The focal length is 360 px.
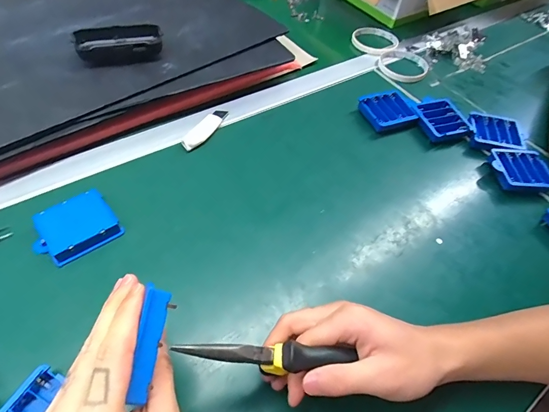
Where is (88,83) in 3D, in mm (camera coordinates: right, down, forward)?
(-229, -151, 439)

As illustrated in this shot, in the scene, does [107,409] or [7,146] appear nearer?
[107,409]

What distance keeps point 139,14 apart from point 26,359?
46.9 centimetres

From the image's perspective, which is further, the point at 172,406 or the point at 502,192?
the point at 502,192

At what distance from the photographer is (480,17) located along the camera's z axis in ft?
2.000

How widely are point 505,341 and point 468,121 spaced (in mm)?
323

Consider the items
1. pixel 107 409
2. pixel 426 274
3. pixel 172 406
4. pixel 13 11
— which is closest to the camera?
pixel 107 409

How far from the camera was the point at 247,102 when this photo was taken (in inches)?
20.71

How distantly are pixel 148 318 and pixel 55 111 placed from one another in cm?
30.9

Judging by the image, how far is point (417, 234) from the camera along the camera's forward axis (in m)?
0.403

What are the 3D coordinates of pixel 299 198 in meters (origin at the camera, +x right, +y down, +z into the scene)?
(0.030, -0.009, 0.429)

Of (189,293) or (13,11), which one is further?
(13,11)

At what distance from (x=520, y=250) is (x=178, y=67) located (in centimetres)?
47.2

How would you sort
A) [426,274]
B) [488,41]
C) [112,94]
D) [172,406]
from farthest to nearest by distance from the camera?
[488,41] > [112,94] > [426,274] > [172,406]

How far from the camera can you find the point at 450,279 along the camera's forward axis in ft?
1.214

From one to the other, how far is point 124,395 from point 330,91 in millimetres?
486

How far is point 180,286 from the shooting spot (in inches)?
13.50

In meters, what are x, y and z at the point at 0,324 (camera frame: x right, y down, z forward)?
(-0.243, 0.105, 0.315)

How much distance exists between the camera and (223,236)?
1.275 feet

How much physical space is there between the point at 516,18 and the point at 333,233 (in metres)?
0.558

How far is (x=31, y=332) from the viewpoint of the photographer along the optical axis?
12.52 inches

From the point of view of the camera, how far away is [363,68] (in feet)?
1.973

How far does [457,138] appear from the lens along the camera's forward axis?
1.583ft
